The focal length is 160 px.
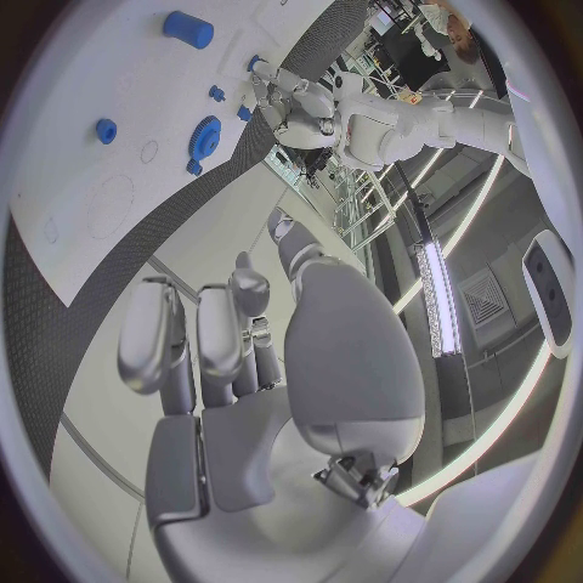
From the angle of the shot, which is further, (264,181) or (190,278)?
(264,181)

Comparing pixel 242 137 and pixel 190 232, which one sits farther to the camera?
pixel 190 232

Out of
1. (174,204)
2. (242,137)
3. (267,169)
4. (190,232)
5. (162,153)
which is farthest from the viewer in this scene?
(267,169)

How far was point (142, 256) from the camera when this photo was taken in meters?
0.24

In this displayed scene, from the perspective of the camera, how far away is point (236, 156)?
383mm

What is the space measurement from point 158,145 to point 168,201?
11.9 centimetres

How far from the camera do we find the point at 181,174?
210 mm

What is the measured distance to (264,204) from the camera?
1283 millimetres

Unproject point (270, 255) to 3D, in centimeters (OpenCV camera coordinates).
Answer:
(-14.1, -24.6, 139.8)

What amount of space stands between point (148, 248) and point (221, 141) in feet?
0.72

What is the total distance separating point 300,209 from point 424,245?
1.00 m

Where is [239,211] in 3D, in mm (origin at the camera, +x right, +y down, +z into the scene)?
(-350, -477, 1150)

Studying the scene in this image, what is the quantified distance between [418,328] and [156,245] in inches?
108.17

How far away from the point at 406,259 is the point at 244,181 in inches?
105.25

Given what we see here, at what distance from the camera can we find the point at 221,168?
0.35 m

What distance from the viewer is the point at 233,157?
0.38 meters

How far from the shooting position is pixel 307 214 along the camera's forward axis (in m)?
1.33

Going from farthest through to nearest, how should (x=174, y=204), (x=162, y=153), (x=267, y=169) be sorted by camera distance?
(x=267, y=169)
(x=174, y=204)
(x=162, y=153)

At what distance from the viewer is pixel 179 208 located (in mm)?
285

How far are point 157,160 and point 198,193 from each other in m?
0.21

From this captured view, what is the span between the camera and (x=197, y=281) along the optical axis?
38.93 inches

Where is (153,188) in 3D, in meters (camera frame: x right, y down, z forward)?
(-0.184, -0.114, 0.166)
